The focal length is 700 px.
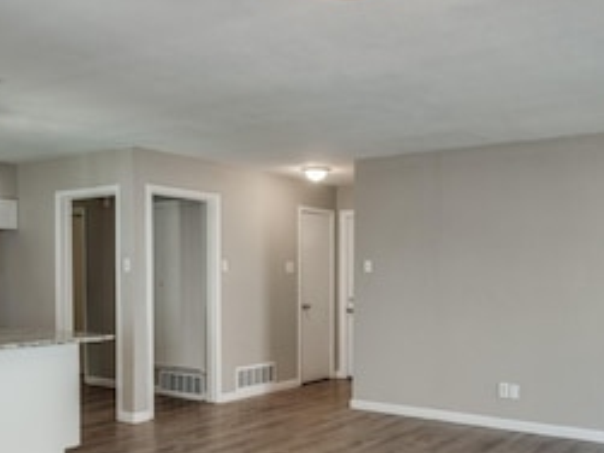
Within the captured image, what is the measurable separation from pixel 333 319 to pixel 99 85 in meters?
5.10

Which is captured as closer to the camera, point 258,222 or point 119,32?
point 119,32

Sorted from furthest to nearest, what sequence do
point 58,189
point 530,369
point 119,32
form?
point 58,189
point 530,369
point 119,32

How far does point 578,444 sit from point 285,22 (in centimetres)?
400

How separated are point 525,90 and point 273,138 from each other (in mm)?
2241

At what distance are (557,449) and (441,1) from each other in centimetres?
366

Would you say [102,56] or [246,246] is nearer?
[102,56]

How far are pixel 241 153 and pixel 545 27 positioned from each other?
12.2ft

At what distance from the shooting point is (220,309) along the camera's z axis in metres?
7.08

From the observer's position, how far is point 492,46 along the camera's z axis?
352 centimetres

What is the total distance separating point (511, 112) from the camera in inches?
192

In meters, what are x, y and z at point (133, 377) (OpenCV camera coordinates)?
(-1.50, 1.36, 6.16)

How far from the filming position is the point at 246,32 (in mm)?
3359

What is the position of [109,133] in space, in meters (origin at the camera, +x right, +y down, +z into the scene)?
(-1.52, -0.71, 5.72)

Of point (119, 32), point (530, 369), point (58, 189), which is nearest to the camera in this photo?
point (119, 32)

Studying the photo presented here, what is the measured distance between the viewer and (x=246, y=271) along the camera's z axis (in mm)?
7438

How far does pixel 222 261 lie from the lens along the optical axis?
7.13 metres

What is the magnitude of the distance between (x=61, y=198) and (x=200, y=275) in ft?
5.03

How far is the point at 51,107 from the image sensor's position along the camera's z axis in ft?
15.8

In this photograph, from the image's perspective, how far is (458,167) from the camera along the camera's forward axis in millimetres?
6292

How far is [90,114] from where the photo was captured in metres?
5.03

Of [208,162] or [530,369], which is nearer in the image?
[530,369]

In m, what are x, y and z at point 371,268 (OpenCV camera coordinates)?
(0.69, 0.43, 6.77)
